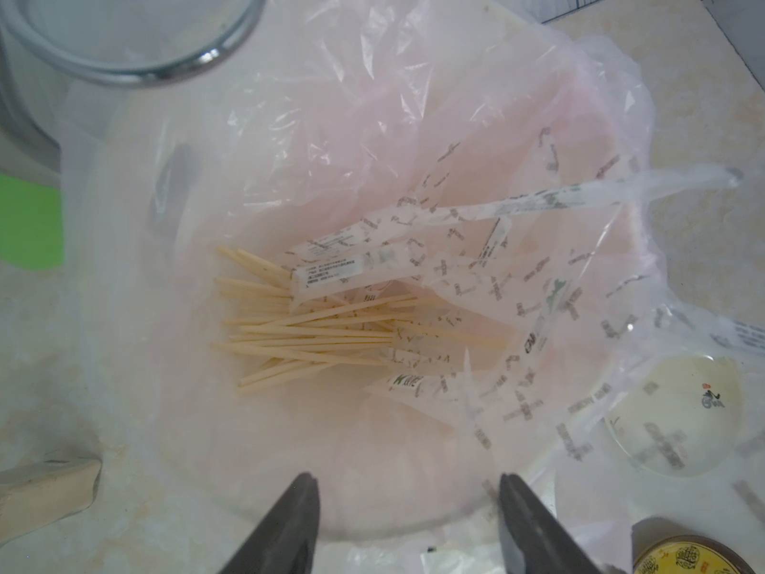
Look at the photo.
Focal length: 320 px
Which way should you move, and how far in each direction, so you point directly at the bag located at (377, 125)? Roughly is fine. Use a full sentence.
The planar move that aligns the end effector with the bag located at (377, 125) is 1 centimetre left and 9 centimetres up.
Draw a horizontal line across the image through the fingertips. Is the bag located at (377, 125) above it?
Yes.
